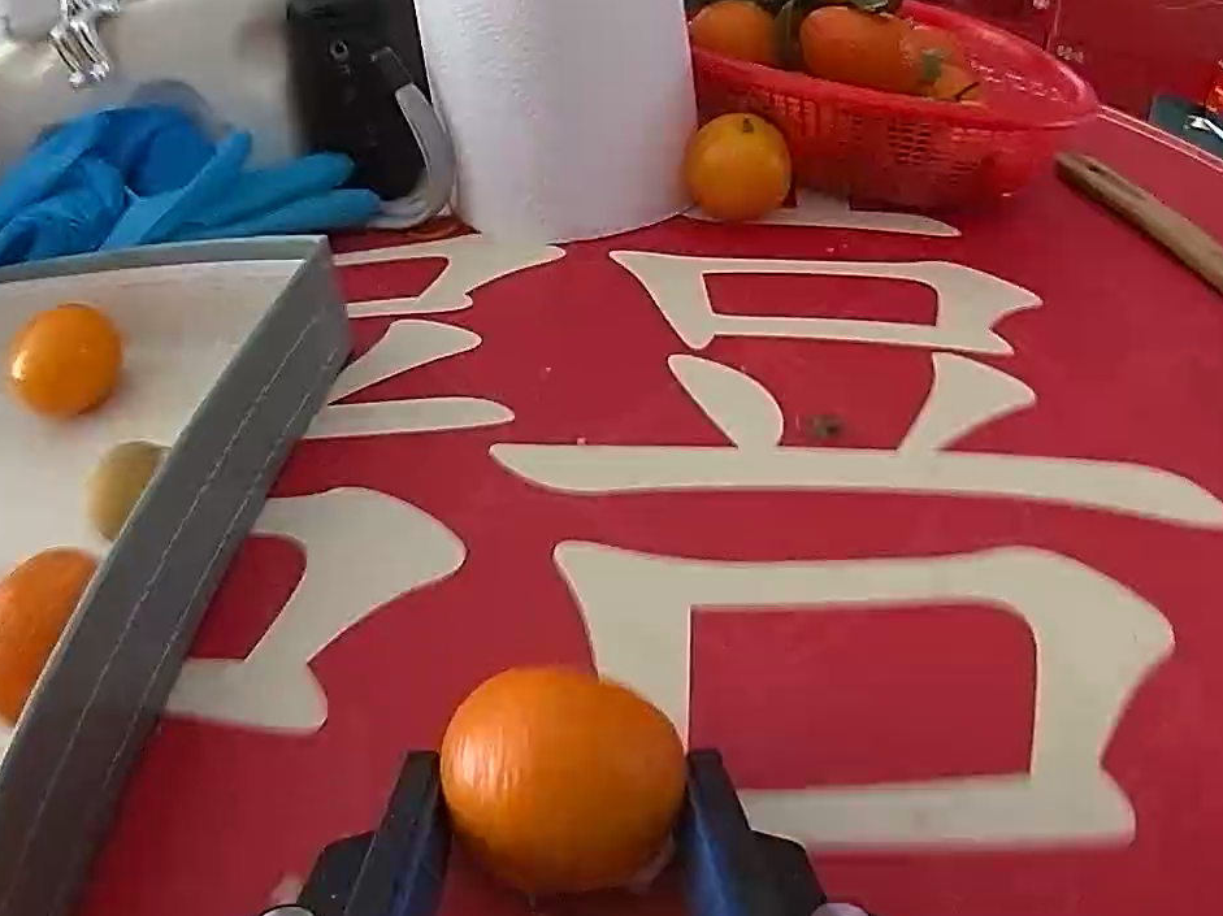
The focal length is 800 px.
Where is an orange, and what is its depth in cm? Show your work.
Position in the image: (559, 768)
Edge pixels: (442, 780), (682, 780)
Span in the image = 682 - 442 = 240 px
Actual span: about 3.3 cm
Distance from the camera = focal length * actual span / span in the image = 800 * 3.3 / 240 = 11.0 cm
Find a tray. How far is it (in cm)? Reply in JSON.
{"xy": [212, 404], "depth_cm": 14.9}
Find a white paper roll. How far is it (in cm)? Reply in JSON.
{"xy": [551, 24], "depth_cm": 17.9}
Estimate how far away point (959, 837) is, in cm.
11.9
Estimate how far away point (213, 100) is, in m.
0.23
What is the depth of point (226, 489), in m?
0.16
